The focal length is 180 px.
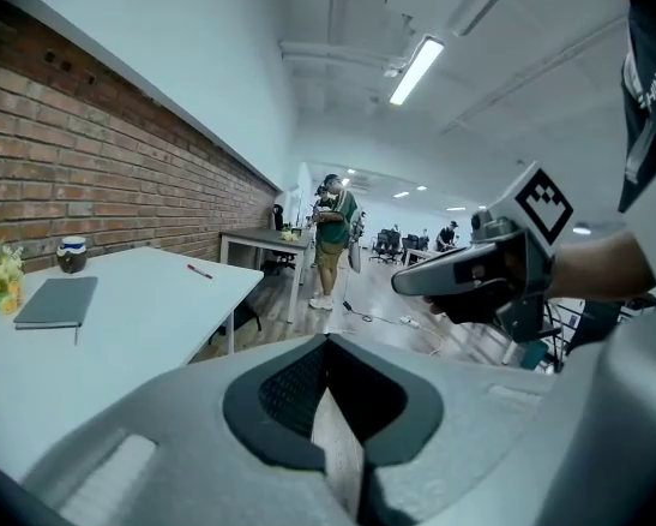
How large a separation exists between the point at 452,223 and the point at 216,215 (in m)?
5.264

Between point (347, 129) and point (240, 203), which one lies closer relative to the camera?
point (240, 203)

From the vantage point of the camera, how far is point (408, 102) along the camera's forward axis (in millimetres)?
2242

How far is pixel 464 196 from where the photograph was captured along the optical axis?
3261mm

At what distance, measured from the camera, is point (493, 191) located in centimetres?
319.6

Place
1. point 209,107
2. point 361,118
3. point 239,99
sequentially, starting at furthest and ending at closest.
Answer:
point 361,118 > point 239,99 > point 209,107

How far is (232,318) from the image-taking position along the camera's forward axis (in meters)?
0.683

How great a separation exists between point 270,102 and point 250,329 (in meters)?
2.298

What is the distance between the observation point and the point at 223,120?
89.6 centimetres

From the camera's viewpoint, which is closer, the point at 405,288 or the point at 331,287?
the point at 405,288

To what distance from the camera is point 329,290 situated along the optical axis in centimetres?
224.2

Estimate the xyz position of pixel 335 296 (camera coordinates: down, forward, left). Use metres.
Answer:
(0.475, 2.587, -0.102)

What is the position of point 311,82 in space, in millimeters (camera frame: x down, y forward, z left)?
(-2692, 1958, 257)

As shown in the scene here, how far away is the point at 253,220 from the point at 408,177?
9.708 ft

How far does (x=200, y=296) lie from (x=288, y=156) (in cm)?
317.1

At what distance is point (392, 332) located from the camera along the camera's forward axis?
1.855 metres

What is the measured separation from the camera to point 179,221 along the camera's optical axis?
0.943 meters
